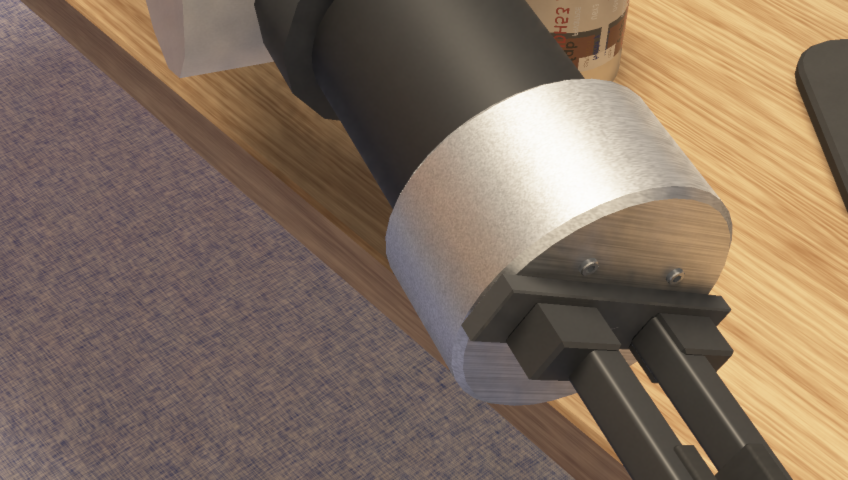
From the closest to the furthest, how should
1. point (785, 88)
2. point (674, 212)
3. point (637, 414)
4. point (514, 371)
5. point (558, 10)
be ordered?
point (637, 414) → point (674, 212) → point (514, 371) → point (558, 10) → point (785, 88)

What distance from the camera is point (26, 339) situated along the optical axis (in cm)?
161.0

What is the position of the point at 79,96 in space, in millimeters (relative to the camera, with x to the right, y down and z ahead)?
(-470, -196, 1946)

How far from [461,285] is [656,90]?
311mm

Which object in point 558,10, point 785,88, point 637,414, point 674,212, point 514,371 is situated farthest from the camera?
point 785,88

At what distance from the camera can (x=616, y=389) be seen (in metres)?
0.328

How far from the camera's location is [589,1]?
0.587 m

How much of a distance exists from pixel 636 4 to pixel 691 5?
26 mm

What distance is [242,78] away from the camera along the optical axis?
0.625 m

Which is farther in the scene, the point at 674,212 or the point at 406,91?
the point at 406,91

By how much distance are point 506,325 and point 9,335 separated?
4.496ft

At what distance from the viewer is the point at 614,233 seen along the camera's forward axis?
13.36 inches

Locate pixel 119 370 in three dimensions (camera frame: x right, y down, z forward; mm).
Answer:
(-338, 145, 1580)

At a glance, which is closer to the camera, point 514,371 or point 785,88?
point 514,371

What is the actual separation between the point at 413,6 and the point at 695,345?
4.64 inches

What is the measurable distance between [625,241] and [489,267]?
0.035 m

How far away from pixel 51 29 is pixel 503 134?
1825mm

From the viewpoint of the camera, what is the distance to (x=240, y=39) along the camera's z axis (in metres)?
0.436

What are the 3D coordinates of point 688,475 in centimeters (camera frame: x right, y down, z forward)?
(5.9, 5.2, 31.6)

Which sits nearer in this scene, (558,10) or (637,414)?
(637,414)

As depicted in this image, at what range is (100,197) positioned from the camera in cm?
179.3

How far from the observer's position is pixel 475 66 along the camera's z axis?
1.219ft

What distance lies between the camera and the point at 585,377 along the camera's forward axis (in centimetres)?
33.5
